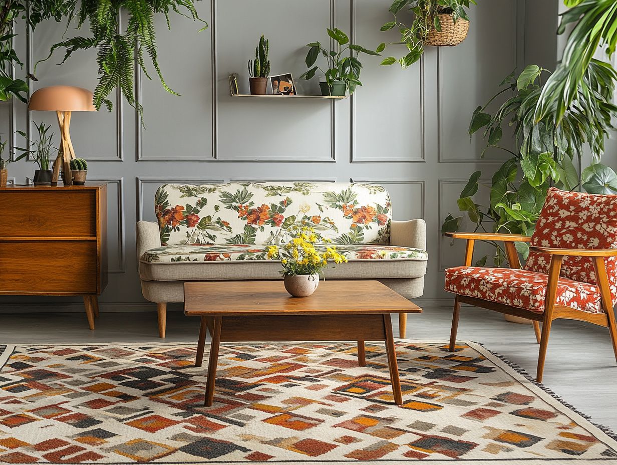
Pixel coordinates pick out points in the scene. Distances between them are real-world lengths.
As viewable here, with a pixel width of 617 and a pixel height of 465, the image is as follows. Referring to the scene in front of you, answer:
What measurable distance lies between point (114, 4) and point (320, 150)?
5.19 ft

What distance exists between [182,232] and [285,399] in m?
1.82

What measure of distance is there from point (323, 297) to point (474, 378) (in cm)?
77

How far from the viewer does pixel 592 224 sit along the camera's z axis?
3.16 meters

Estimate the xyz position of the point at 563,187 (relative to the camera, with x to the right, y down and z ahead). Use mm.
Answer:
(1545, -271, 3988)

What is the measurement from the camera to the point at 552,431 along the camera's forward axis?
7.22 ft

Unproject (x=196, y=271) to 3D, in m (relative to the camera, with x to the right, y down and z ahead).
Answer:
(-0.61, 0.21, 3.57)

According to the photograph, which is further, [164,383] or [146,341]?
[146,341]

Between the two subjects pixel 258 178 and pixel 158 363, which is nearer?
pixel 158 363

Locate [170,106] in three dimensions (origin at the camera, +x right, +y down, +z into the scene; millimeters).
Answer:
(-918, -838, 4383)

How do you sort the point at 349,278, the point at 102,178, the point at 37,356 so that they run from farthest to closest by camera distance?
the point at 102,178 > the point at 349,278 > the point at 37,356

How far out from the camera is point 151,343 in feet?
11.2

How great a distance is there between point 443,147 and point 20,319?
299cm

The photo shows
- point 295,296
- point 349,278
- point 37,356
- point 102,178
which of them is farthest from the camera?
point 102,178

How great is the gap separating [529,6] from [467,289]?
2.42m

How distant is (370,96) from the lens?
452 centimetres

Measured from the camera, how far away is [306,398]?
252 centimetres

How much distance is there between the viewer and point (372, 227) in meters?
4.21

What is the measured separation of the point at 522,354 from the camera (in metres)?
3.26

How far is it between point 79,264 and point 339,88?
1964 mm

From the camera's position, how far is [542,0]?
4.36 metres

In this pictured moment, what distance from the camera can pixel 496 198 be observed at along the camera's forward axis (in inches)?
162

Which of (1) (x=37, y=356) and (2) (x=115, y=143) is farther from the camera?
(2) (x=115, y=143)
